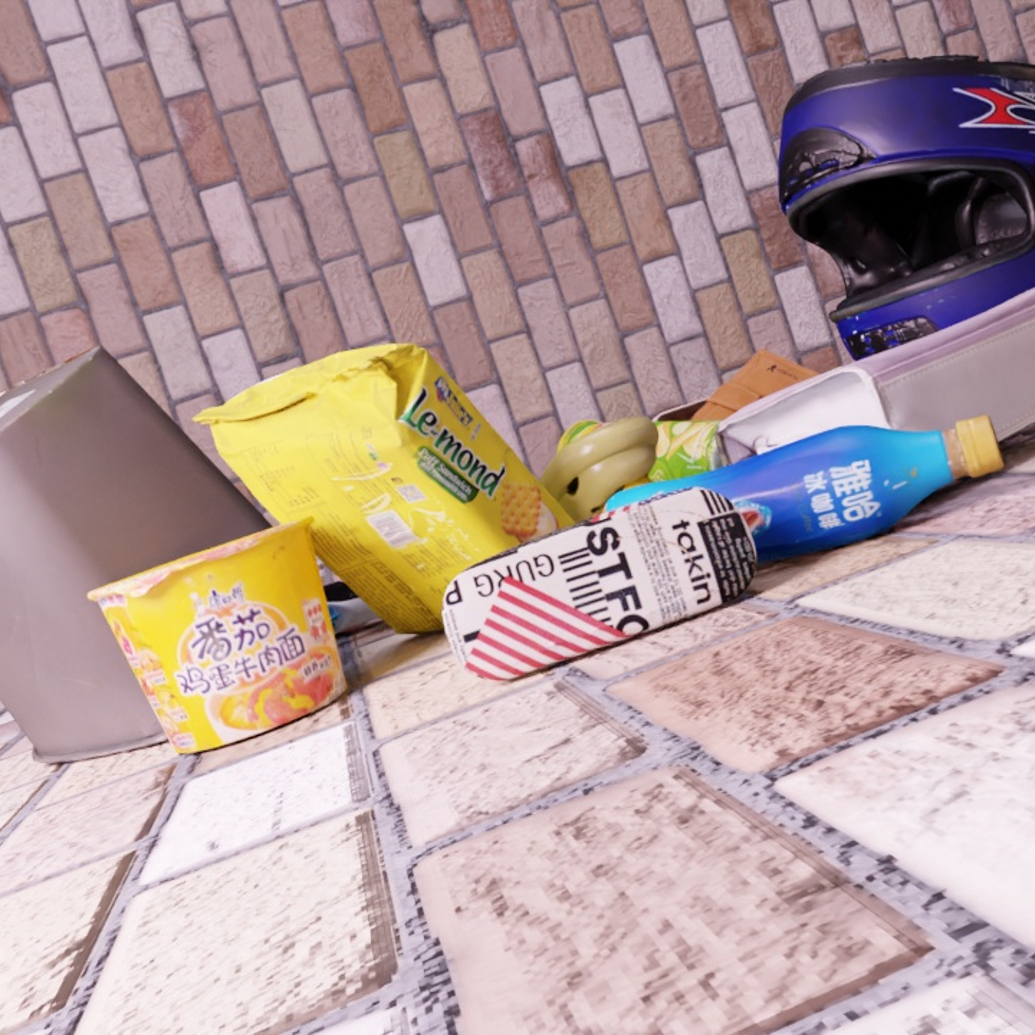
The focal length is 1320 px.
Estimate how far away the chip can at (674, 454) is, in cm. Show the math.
Edge pixels: (558, 450), (719, 448)
True size across the view ≈ 14.5 cm
Size in pixels = √((719 - 558)² + (450 - 448)²) = 161 px
Depth = focal length × true size / size in pixels = 1320 × 14.5 / 161 = 118.9 cm
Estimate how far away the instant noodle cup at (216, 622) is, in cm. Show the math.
Edge pixels: (128, 664), (326, 599)
True size across the view ≈ 12.6 cm
Size in pixels = √((326 - 128)² + (664 - 599)²) = 208 px
Depth = focal length × true size / size in pixels = 1320 × 12.6 / 208 = 80.0 cm
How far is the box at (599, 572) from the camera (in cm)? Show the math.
Edge pixels: (448, 640), (751, 529)
True size across the view ≈ 16.8 cm
Size in pixels = √((751 - 448)² + (640 - 529)²) = 323 px
Depth = focal length × true size / size in pixels = 1320 × 16.8 / 323 = 68.7 cm
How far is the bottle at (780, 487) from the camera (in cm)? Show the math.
Edge pixels: (608, 515), (1001, 457)
True size across the view ≈ 22.0 cm
Size in pixels = √((1001 - 608)² + (515 - 457)²) = 397 px
Depth = focal length × true size / size in pixels = 1320 × 22.0 / 397 = 73.1 cm
